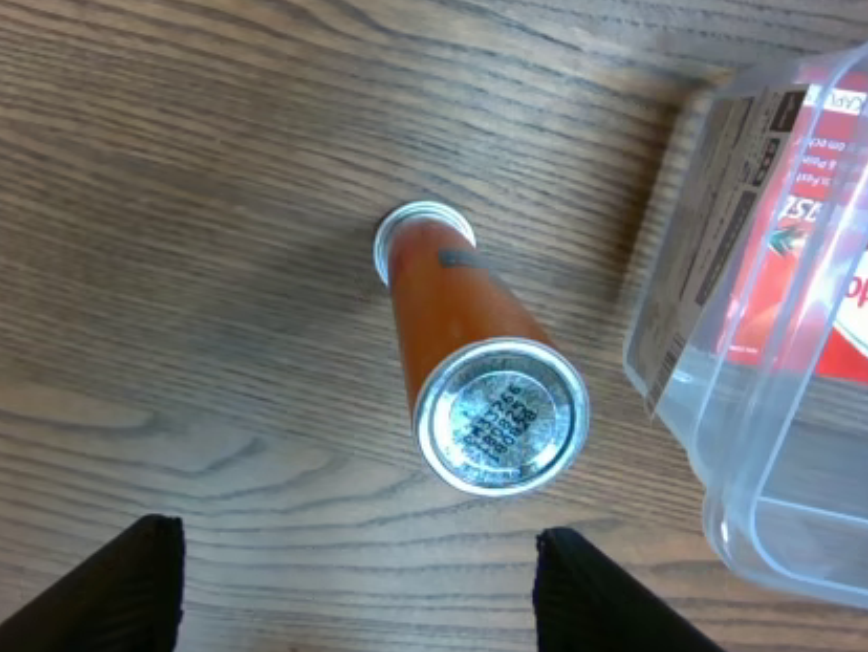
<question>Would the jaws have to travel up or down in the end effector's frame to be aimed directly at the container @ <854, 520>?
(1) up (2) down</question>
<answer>(2) down</answer>
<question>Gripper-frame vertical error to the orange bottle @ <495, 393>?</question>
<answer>Up: 0.011 meters</answer>
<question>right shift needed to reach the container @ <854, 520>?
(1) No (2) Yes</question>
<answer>(2) Yes</answer>
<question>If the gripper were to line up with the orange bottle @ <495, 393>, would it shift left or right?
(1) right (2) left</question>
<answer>(1) right</answer>
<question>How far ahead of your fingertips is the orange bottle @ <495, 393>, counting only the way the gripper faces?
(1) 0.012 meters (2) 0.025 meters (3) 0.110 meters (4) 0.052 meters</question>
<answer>(2) 0.025 meters</answer>
